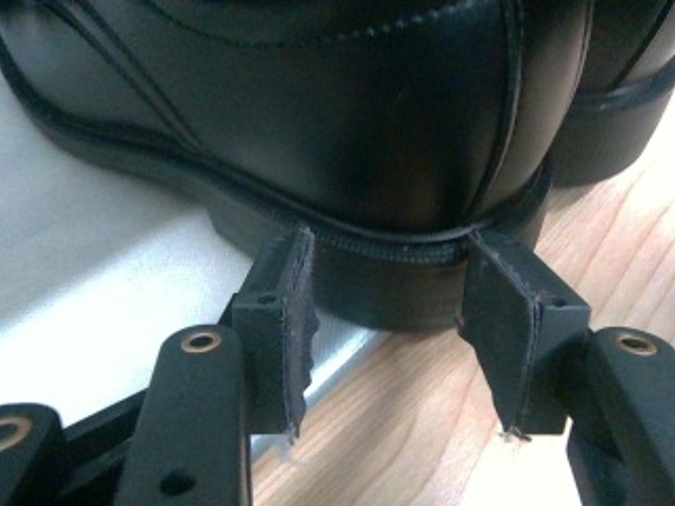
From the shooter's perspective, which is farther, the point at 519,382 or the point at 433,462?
the point at 433,462

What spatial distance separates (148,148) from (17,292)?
0.202 ft

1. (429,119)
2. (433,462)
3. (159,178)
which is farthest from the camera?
(159,178)

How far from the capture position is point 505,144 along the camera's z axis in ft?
0.322

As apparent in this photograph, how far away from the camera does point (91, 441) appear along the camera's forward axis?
0.064 metres

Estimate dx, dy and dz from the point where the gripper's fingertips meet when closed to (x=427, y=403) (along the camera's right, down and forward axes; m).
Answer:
(0.013, 0.036, 0.017)

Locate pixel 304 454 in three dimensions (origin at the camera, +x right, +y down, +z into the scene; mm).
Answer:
(-9, 54, 122)

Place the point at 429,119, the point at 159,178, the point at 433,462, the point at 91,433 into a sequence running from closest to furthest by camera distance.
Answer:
1. the point at 91,433
2. the point at 429,119
3. the point at 433,462
4. the point at 159,178

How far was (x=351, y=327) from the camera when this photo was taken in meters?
0.137

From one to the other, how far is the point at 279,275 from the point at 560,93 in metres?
0.067

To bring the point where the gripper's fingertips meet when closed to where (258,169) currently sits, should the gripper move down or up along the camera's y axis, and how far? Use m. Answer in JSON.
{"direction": "up", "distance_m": 0.025}

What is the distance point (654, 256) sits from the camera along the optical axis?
15.9 centimetres

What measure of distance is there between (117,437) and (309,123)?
0.232 ft

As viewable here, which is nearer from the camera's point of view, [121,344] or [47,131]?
[121,344]

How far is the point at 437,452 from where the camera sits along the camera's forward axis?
0.401 ft

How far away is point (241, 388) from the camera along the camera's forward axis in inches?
2.44

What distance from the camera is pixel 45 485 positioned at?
0.177ft

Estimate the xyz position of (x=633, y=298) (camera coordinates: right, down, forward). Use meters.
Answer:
(0.099, 0.015, 0.150)

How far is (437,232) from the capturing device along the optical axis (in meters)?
0.098

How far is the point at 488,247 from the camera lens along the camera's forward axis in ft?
0.302

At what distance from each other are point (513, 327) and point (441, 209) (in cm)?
2.8

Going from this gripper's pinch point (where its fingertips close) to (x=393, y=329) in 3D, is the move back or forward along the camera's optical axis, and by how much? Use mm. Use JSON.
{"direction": "forward", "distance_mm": 21}

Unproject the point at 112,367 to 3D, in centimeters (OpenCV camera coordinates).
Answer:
(-6.4, 3.3, 13.1)

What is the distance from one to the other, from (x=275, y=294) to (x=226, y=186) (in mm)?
50

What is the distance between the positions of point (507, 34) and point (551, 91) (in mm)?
18

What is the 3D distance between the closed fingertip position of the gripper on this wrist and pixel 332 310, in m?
0.030

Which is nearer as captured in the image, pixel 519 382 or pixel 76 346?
pixel 519 382
